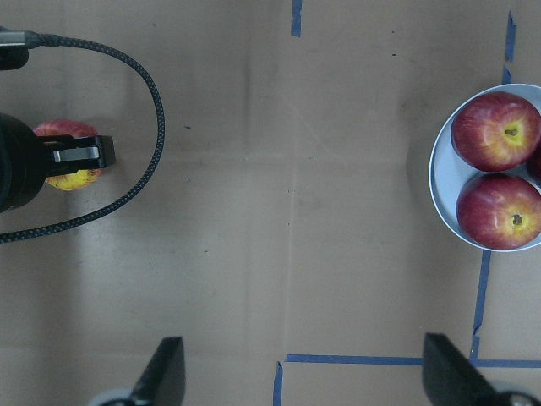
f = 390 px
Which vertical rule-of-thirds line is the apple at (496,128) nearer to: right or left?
right
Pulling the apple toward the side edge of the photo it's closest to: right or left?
right
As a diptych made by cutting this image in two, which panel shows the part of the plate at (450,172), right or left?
right
